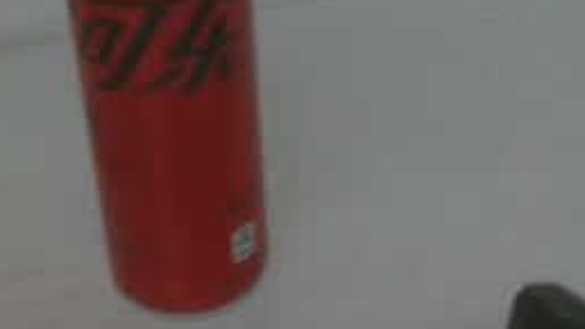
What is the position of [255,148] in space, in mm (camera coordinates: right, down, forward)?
(-12, -5, 332)

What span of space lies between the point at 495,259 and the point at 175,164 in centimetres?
13.2

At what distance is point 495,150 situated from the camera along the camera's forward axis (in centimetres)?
44.0

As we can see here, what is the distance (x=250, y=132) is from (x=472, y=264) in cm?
10.5

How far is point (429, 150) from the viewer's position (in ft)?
1.45

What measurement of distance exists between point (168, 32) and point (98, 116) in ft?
0.13

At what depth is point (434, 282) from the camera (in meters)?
0.37

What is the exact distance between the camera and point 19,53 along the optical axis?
525mm

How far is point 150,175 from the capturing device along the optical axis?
0.31m

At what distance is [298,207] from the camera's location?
0.41 meters

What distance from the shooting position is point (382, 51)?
518mm

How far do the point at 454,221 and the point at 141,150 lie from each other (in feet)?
0.47

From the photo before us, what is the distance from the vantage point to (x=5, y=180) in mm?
431

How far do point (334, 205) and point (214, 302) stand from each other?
0.08m

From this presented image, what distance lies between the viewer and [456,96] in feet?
1.57

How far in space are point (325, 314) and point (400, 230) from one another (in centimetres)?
5.5

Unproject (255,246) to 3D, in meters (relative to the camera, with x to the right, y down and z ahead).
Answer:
(-0.013, 0.028, 0.353)

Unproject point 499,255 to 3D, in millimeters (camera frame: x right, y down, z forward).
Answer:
(73, 32, 383)
